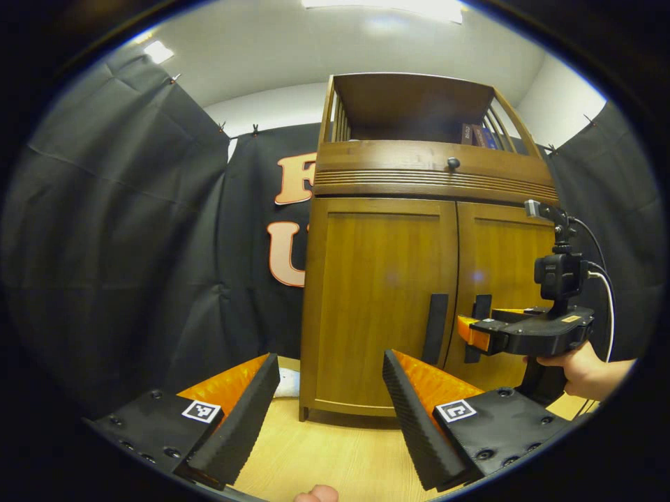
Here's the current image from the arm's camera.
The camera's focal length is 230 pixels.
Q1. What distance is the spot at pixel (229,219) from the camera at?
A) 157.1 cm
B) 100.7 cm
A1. B

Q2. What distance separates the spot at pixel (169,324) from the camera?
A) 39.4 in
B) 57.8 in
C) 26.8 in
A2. C

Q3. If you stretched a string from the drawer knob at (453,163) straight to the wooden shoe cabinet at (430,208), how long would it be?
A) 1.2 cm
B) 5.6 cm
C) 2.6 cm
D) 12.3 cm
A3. D

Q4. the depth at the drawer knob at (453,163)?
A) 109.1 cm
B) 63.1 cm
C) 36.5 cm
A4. C

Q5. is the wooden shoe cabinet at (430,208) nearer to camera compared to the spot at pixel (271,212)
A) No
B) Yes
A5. B

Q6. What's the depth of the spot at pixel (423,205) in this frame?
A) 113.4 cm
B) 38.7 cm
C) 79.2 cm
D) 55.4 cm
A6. B

